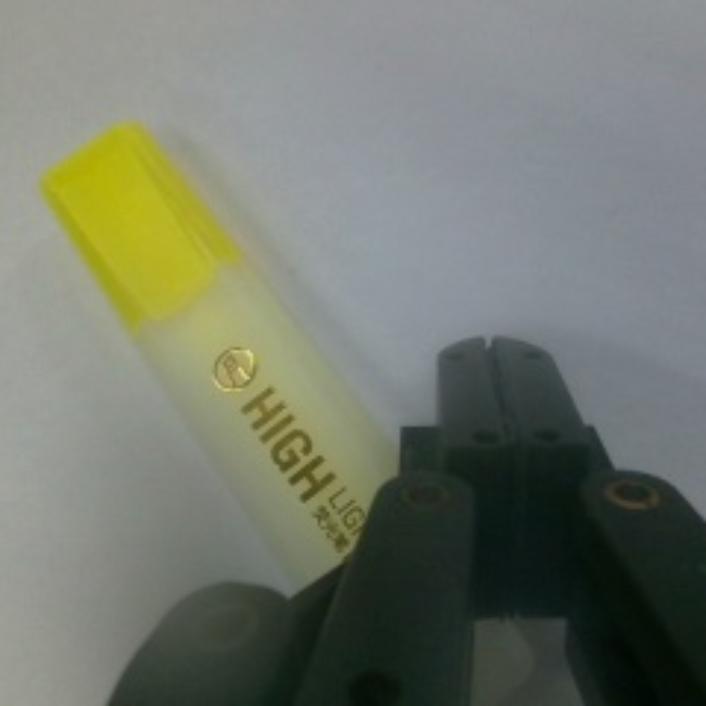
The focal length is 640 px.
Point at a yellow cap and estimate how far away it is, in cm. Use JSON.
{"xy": [154, 242], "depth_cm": 11.4}
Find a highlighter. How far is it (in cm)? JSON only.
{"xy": [301, 448], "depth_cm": 11.1}
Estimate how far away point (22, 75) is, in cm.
14.2
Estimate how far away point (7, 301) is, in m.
0.13
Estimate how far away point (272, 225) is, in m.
0.13
